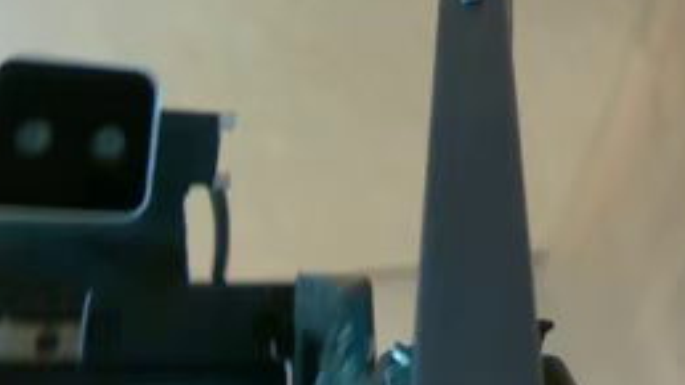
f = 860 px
Say the depth of point (147, 189). -> 0.252 m from the camera.
I'm trying to figure out if point (256, 25) or point (606, 274) is closer to the camera. Which? -> Point (256, 25) sits closer.
what is distance of point (224, 57) to the camera -> 0.608 m or so.
Estimate how far from the lens point (139, 94) is. -> The depth is 0.253 m.
Estimate the real-world distance between point (606, 274) and point (256, 25). -> The distance is about 0.392 m.
